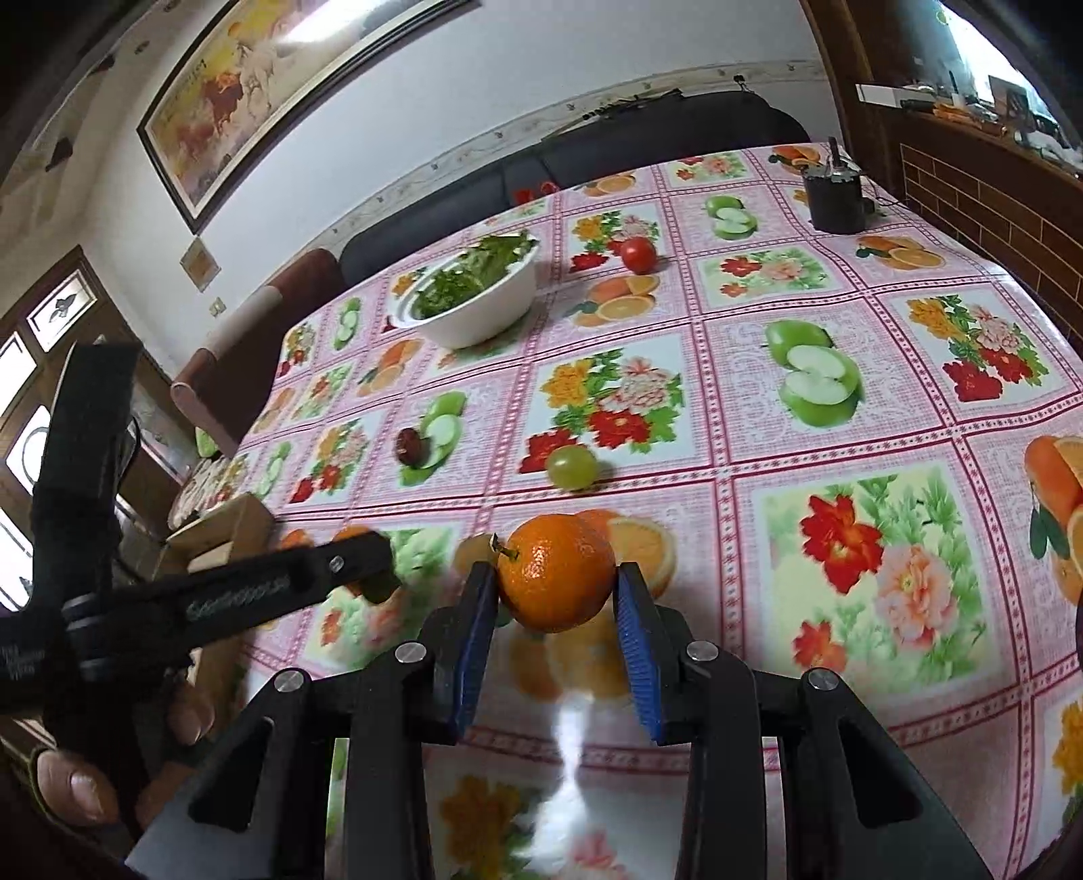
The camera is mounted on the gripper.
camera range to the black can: 23.9 centimeters
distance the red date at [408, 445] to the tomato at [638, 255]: 24.1 centimeters
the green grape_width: 2.6 centimeters
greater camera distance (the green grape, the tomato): The tomato
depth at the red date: 27.2 centimeters
